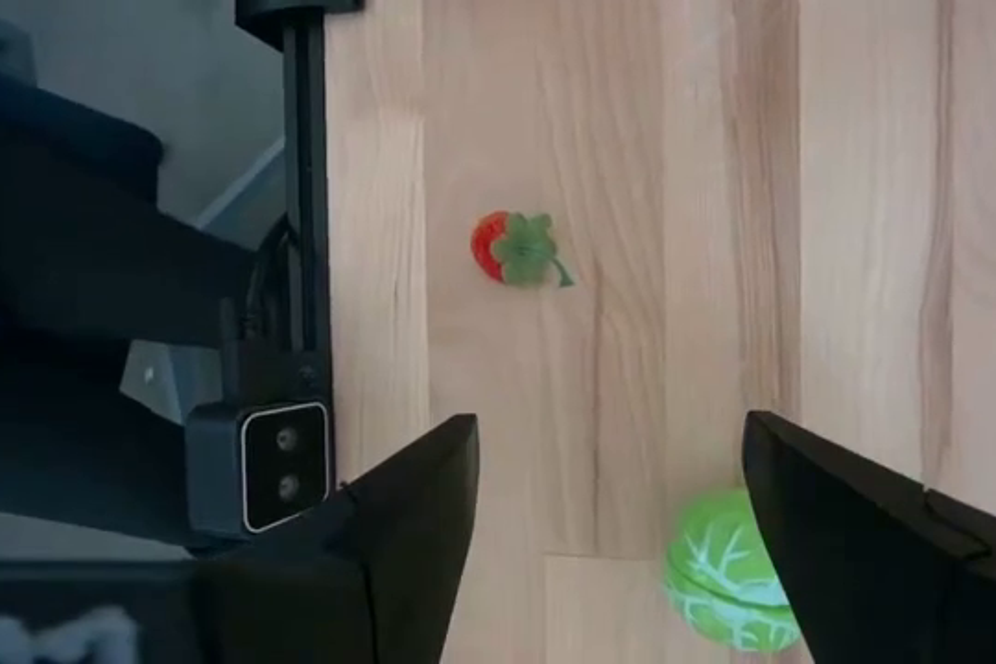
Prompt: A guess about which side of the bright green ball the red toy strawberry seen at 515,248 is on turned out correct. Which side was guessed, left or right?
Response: left

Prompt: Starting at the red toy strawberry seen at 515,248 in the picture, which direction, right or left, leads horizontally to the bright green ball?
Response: right

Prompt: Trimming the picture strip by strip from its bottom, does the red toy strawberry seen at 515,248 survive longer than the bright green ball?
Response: yes

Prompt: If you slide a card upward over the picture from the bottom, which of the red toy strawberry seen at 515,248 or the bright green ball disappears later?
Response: the red toy strawberry

